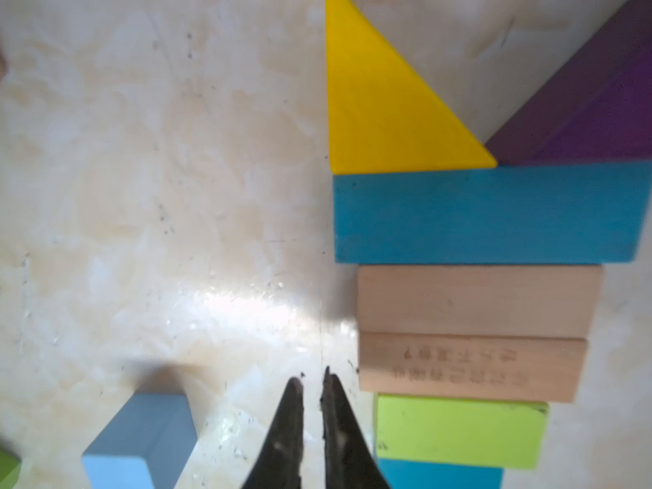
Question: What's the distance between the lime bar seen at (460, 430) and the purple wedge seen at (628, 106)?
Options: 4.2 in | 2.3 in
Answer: 4.2 in

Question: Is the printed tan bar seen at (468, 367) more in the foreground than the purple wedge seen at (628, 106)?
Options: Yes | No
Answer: No

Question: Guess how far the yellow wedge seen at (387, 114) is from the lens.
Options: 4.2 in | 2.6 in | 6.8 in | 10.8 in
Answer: 2.6 in

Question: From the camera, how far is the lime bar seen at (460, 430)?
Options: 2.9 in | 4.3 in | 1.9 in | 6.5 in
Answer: 4.3 in

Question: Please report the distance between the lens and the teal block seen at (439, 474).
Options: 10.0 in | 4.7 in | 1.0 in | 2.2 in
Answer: 4.7 in

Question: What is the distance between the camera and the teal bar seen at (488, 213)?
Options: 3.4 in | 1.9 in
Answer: 3.4 in

